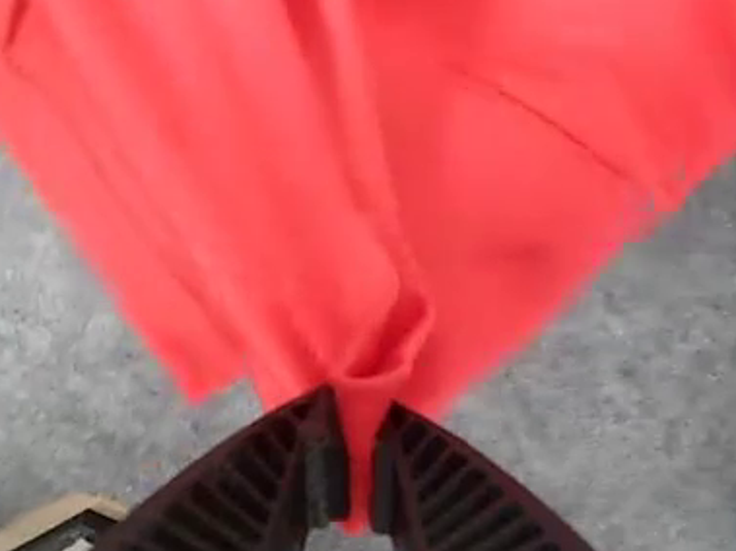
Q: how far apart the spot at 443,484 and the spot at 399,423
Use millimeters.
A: 20 millimeters
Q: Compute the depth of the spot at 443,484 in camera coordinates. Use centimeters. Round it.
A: 11 centimeters
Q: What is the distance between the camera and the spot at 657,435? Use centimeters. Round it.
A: 24 centimeters
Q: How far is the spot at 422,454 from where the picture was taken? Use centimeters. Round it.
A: 12 centimeters
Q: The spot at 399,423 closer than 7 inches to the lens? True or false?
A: true
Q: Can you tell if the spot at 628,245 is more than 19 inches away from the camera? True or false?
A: false
